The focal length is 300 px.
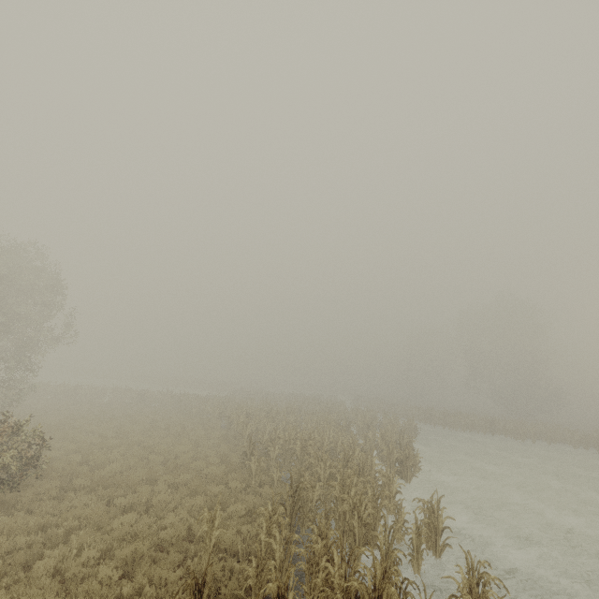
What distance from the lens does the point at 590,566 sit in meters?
9.27

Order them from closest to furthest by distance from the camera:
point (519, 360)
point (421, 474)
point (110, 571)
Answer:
point (110, 571)
point (421, 474)
point (519, 360)

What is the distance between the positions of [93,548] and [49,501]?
358 cm

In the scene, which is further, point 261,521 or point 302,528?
point 302,528

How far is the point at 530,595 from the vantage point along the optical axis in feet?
25.1

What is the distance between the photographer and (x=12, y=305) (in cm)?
1927

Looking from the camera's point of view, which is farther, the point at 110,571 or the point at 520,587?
the point at 520,587

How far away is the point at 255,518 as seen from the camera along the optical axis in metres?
9.81

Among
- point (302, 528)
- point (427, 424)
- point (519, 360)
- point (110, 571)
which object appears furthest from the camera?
point (519, 360)

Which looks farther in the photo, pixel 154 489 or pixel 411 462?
pixel 411 462

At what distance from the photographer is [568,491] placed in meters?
16.0

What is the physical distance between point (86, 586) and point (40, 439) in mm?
7051

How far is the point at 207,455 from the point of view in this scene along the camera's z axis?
15445 mm

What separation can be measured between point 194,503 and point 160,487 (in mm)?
2008

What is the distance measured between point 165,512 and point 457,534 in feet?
32.3

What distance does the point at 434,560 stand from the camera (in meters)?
8.62

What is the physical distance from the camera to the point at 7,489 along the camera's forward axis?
943 centimetres

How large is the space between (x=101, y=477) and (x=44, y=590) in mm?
6147

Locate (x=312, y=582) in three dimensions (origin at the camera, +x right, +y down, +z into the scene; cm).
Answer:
(24, 533, 564)
